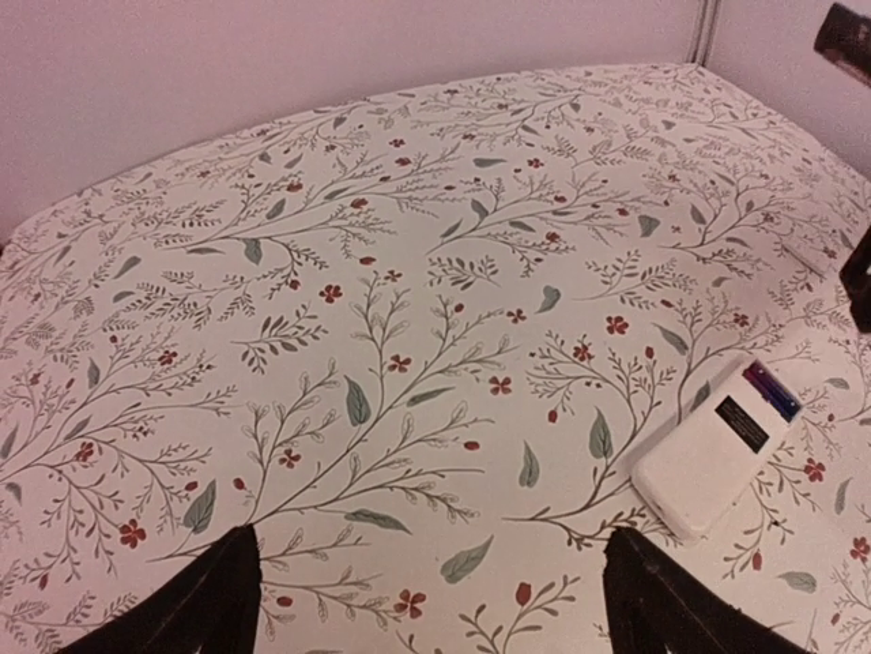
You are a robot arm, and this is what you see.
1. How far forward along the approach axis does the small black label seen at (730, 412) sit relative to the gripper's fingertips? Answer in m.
about 0.121 m
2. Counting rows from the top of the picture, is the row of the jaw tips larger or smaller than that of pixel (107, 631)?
smaller
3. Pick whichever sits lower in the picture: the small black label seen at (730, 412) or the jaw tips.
the jaw tips
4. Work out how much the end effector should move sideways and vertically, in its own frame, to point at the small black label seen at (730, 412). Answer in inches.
right: 6.8 in, then down: 2.3 in
